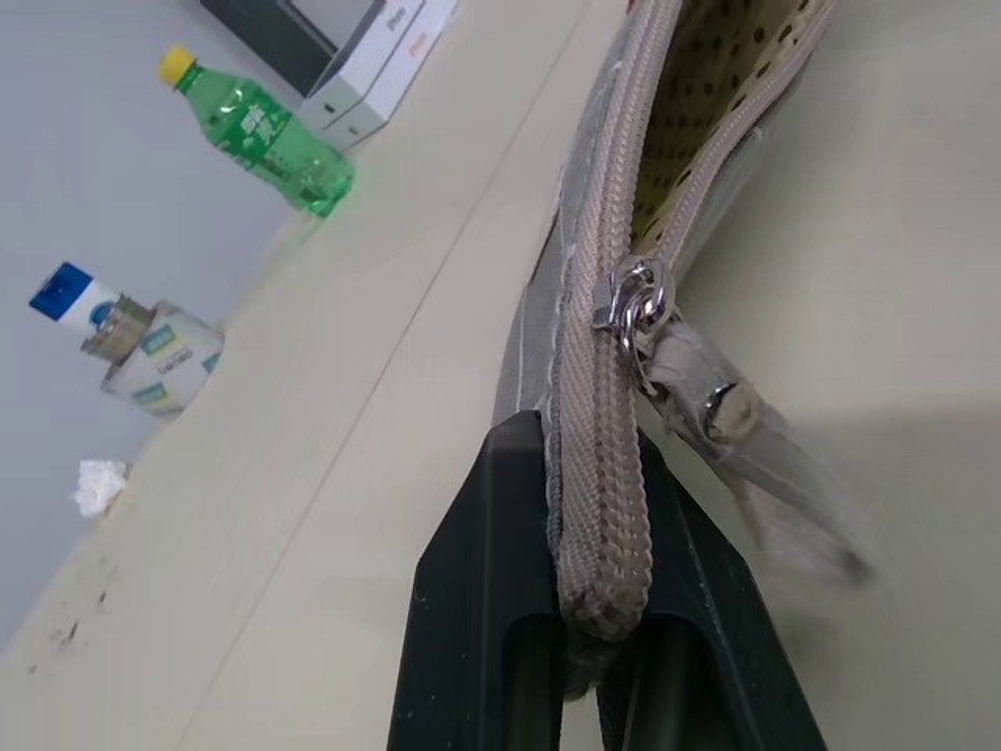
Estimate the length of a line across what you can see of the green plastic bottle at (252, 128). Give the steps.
True size: about 5.5 cm
Opposite edges: (231, 157), (273, 100)
Size in the image = sqrt((273 - 231)^2 + (157 - 100)^2) = 71 px
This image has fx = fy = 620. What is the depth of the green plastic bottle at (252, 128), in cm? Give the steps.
Depth = focal length * true size / size in the image = 620 * 5.5 / 71 = 48.0 cm
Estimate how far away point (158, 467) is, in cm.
49.0
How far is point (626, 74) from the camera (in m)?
0.088
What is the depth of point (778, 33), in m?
0.117
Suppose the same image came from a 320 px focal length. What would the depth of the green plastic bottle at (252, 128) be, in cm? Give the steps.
Depth = focal length * true size / size in the image = 320 * 5.5 / 71 = 24.8 cm
